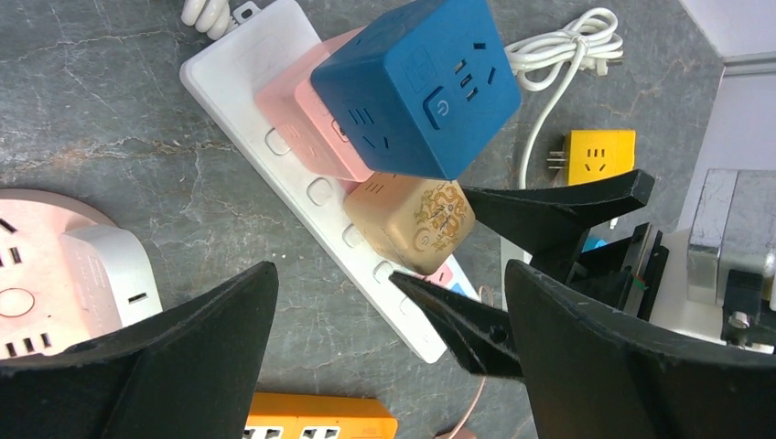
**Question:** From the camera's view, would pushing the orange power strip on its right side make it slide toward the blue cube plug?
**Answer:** no

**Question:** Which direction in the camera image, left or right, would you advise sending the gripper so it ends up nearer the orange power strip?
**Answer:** left

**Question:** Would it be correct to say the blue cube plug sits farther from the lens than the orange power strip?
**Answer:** no

